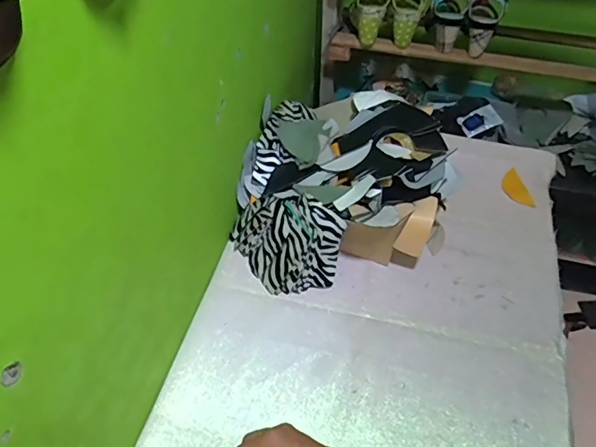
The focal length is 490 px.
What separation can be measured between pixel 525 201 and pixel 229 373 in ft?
2.19

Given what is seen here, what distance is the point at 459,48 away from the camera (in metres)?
1.12

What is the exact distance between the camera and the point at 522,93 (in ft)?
4.39

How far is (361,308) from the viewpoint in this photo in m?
0.85

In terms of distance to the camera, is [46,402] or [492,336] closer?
[46,402]

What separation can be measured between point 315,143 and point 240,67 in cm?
23.8

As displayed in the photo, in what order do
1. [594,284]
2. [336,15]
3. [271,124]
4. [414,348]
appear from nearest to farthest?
[414,348]
[271,124]
[336,15]
[594,284]

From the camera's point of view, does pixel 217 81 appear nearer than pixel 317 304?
Yes

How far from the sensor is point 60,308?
0.46 metres

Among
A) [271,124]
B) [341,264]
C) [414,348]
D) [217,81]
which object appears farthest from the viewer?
[271,124]

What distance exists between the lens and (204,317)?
0.83 meters

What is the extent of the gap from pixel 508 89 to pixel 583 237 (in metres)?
0.50

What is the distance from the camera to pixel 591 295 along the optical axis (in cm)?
167.7

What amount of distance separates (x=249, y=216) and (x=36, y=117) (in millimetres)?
552

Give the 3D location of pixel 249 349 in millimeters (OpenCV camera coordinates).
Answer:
(-78, 202, 798)

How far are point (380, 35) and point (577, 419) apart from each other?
1.21 metres

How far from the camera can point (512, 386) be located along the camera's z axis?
757mm

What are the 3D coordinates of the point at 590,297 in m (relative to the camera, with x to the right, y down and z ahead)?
(0.999, 0.253, 1.677)

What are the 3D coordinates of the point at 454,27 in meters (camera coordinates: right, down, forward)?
(0.335, -0.421, 1.042)

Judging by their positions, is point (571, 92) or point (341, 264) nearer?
point (341, 264)

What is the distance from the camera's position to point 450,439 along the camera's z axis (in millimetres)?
711

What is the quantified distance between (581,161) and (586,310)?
68.9 cm

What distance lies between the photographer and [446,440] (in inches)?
27.92
